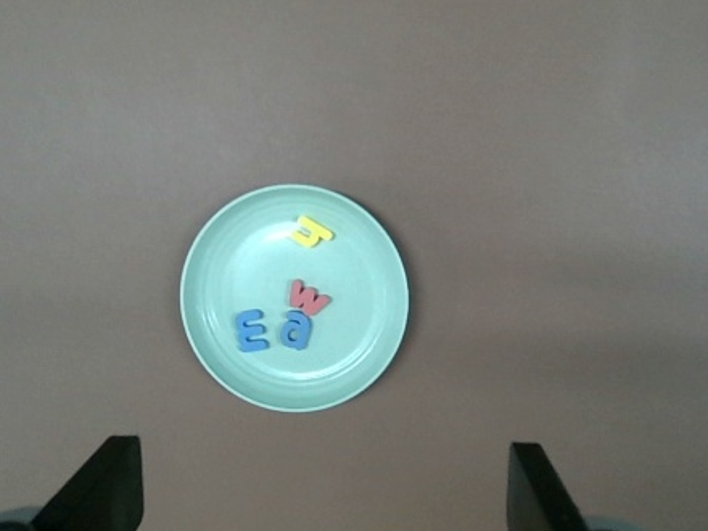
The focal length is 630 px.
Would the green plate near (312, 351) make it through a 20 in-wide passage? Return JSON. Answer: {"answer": true}
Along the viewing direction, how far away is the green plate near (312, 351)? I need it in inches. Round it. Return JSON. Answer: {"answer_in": 22}
